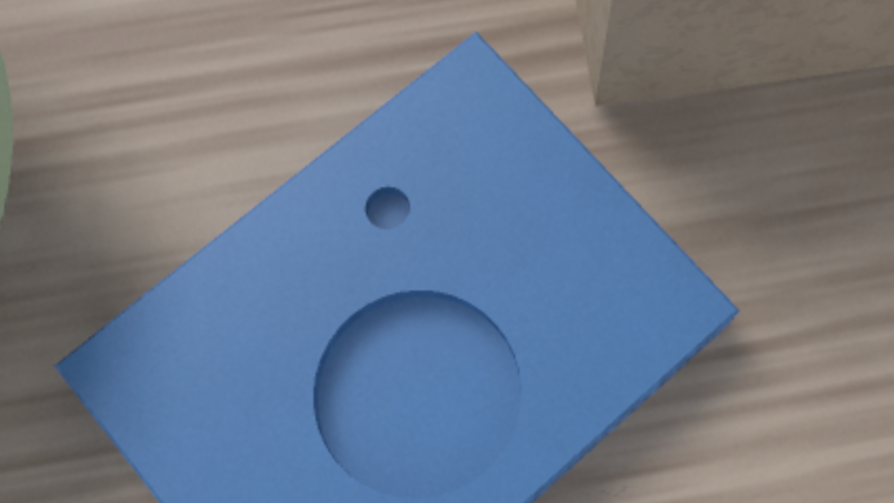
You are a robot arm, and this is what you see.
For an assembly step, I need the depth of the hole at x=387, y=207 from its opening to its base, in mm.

3

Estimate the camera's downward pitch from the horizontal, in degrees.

75

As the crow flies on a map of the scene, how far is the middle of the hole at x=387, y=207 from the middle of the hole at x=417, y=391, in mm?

27

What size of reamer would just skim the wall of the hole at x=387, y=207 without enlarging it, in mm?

6

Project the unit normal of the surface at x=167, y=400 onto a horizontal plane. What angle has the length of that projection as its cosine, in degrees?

90

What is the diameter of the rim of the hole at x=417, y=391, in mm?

29

